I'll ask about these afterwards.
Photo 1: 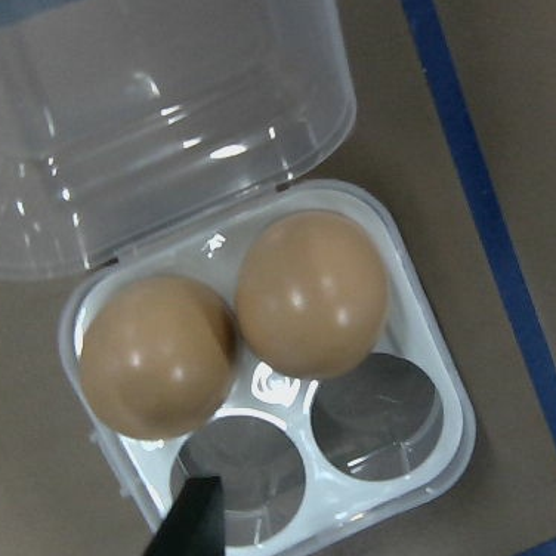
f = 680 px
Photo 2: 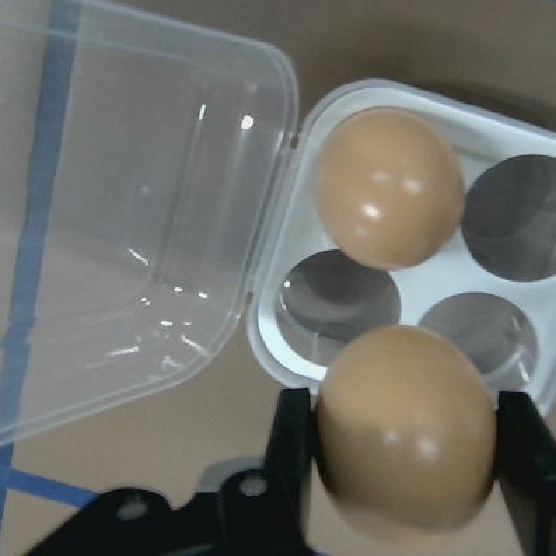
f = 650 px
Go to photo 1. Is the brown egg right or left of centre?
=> left
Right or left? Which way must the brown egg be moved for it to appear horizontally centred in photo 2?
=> left
